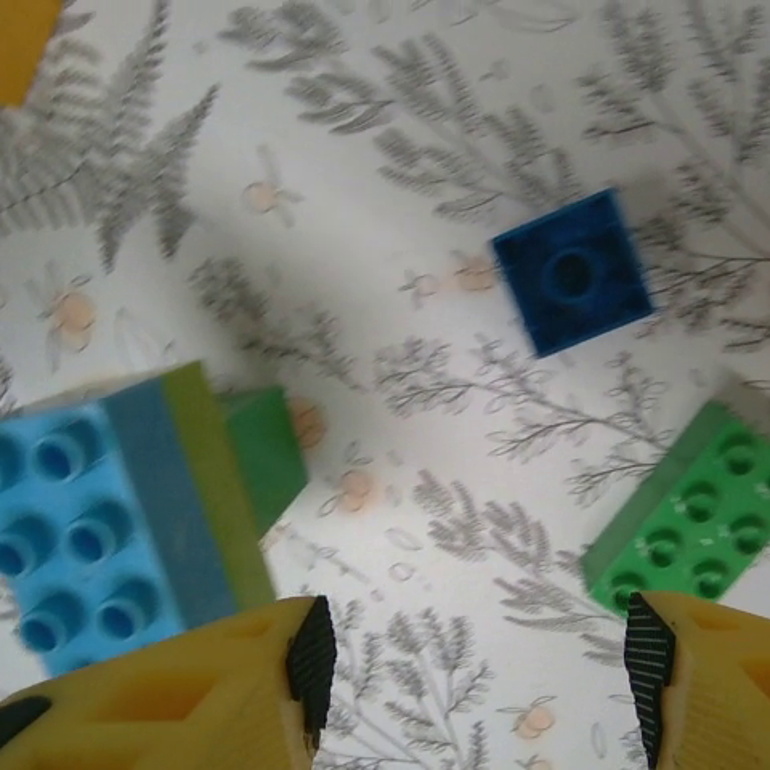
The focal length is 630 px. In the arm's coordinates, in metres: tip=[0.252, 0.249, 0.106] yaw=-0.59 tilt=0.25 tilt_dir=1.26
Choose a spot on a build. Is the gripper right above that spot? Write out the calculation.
Build: pixel (108, 514)
Where the gripper would land: (498, 440)
Offset right in the image ≈ -0.068 m
Offset up in the image ≈ 0.010 m (measured parallel to the ground, though from here the point appears below the landing spot)
Image right, in the arm's axes = (cos(yaw), sin(yaw)) = (cos(-0.59), sin(-0.59)) = (0.831, -0.556)
Image up, in the arm's axes = (-sin(yaw), cos(yaw)) = (0.556, 0.831)
Move = offset right · image right + offset up · image up = -0.068 · (0.831, -0.556) + 0.010 · (0.556, 0.831) = (-0.051, 0.046) m
Target = tip + move = (0.252, 0.249) + (-0.051, 0.046) = (0.201, 0.295) m
Length of the move = √((-0.051)² + 0.046²) = 0.069 m
Lined up (within 0.02 m)? 0.069 ≥ 0.02, so no
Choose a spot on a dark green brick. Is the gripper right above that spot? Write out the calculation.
Dark green brick: pixel (701, 512)
Where the gripper would land: (498, 440)
Offset right in the image ≈ 0.054 m
Offset up in the image ≈ -0.013 m
Image right, in the arm's axes = (cos(yaw), sin(yaw)) = (cos(-0.59), sin(-0.59)) = (0.831, -0.556)
Image up, in the arm's axes = (-sin(yaw), cos(yaw)) = (0.556, 0.831)
Move = offset right · image right + offset up · image up = 0.054 · (0.831, -0.556) + (-0.013) · (0.556, 0.831) = (0.038, -0.041) m
Target = tip + move = (0.252, 0.249) + (0.038, -0.041) = (0.290, 0.208) m
Length of the move = √(0.038² + (-0.041)²) = 0.056 m
Lined up (within 0.02 m)? 0.056 ≥ 0.02, so no
